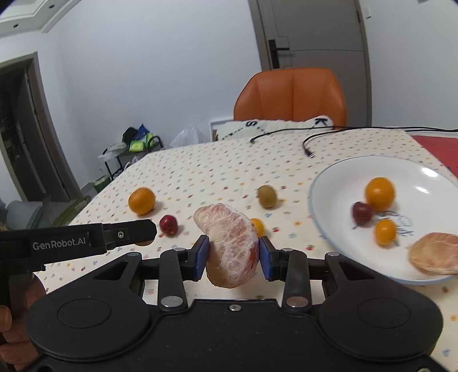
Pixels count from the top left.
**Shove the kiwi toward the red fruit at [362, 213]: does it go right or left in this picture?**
Right.

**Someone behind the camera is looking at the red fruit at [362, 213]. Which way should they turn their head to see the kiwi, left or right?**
Left.

